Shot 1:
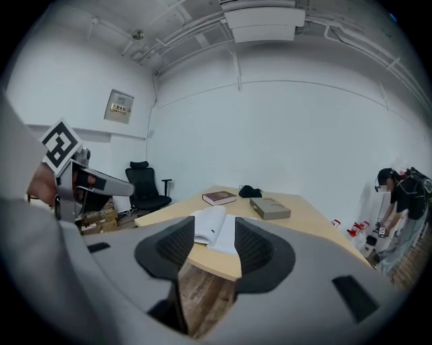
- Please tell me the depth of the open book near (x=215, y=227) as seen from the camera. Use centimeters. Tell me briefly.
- About 36 cm from the camera.
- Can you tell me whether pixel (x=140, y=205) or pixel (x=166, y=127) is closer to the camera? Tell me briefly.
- Pixel (x=140, y=205), it seems.
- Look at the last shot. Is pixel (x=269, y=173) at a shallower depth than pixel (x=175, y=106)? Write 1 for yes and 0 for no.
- 1
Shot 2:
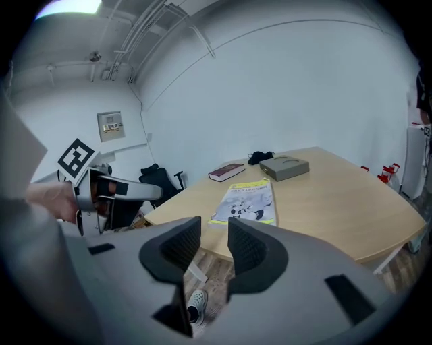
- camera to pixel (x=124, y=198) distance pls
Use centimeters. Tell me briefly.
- 12 cm.
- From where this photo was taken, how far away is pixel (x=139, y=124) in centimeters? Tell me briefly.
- Estimated at 170 cm.
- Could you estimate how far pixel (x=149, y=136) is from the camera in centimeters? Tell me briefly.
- It's roughly 179 cm from the lens.
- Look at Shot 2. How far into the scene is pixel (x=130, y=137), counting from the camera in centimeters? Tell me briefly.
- The camera is 156 cm from pixel (x=130, y=137).
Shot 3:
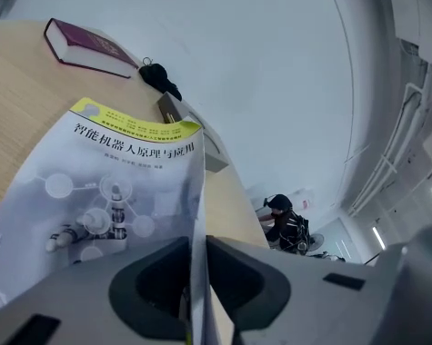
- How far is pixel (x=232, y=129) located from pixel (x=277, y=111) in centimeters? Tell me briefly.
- Somewhere around 39 cm.
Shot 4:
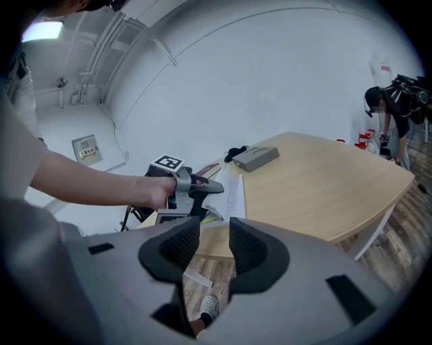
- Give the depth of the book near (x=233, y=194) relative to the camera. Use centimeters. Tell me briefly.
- Its depth is about 34 cm.
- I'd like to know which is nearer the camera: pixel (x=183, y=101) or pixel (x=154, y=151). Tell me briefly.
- Pixel (x=183, y=101) is nearer the lens.
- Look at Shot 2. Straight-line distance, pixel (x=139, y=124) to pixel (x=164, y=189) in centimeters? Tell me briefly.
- About 143 cm, straight-line.
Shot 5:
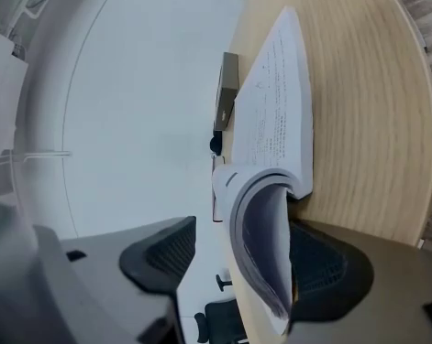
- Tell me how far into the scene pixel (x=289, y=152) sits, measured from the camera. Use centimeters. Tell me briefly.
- It's roughly 9 cm from the lens.
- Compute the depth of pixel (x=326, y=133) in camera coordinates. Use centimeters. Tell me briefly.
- About 7 cm from the camera.
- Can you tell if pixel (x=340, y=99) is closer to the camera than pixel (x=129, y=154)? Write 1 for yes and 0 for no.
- 1
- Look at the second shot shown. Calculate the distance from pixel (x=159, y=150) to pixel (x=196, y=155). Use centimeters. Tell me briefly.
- approx 91 cm
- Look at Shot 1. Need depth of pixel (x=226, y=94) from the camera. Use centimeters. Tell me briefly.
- The camera is 119 cm from pixel (x=226, y=94).
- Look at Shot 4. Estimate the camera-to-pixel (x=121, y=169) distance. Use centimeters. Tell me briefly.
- 153 cm, roughly.
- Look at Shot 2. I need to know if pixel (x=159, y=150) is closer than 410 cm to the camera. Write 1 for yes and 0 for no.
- 1
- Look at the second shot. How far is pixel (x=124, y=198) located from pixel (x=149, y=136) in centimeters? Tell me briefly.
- Close to 216 cm.
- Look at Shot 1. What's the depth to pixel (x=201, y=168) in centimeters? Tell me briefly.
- Close to 137 cm.
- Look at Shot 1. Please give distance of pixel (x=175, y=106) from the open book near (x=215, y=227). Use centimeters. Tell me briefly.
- Roughly 191 cm.
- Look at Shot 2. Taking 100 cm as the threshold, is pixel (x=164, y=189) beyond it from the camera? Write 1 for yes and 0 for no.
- 1
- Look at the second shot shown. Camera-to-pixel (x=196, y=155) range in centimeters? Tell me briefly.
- The camera is 140 cm from pixel (x=196, y=155).
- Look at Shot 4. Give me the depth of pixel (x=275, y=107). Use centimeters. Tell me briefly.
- Maybe 80 cm.
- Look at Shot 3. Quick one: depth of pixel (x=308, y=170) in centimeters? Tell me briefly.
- Approximately 179 cm.
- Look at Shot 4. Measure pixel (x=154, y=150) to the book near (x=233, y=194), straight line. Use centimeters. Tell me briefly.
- Around 148 cm.
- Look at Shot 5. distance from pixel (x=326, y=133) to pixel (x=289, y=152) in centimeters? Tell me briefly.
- Just about 3 cm.
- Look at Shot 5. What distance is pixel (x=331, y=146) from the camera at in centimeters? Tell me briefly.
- 6 cm or so.
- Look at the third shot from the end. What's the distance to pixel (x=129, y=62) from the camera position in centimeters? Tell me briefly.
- I'd estimate 26 cm.
